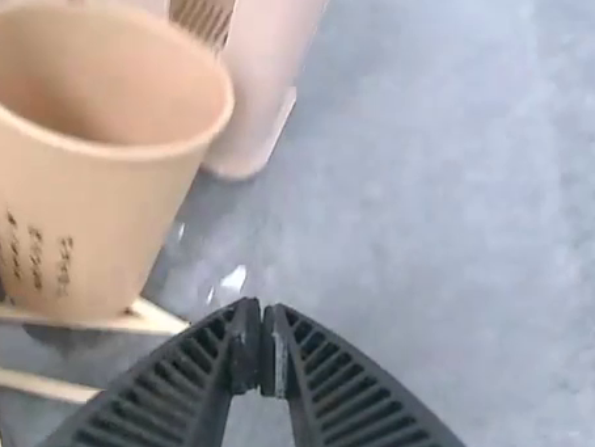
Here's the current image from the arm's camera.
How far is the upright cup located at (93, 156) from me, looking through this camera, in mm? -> 147
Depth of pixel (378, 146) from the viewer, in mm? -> 311
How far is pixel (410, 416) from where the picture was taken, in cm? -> 9.3
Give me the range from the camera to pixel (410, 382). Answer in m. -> 0.257
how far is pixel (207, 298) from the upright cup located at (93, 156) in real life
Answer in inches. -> 4.5
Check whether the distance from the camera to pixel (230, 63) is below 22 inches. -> yes
